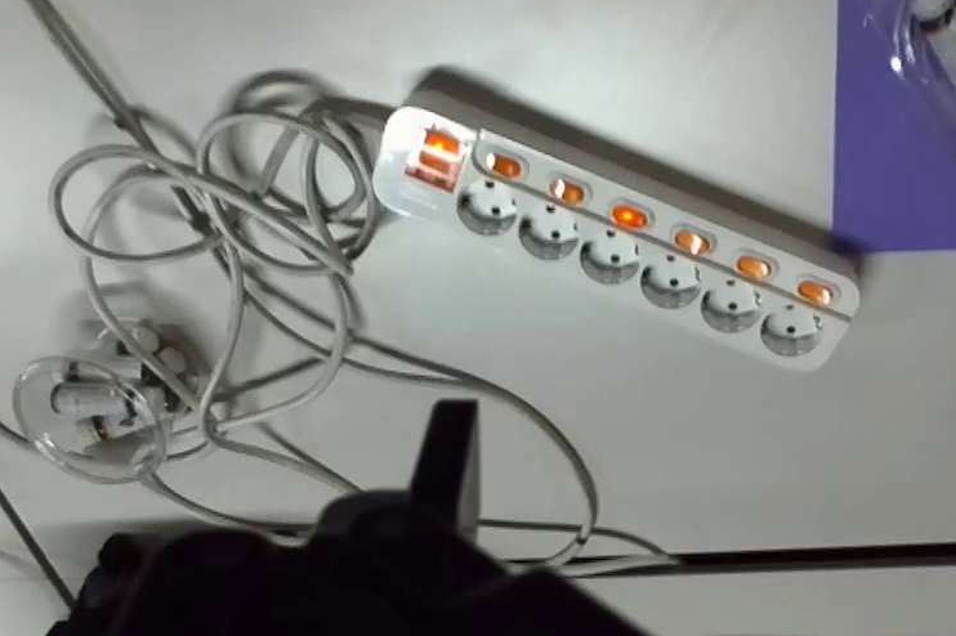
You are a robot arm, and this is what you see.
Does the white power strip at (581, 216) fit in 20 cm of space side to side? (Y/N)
Y

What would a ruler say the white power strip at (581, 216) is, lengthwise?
Approx. 31.3 cm

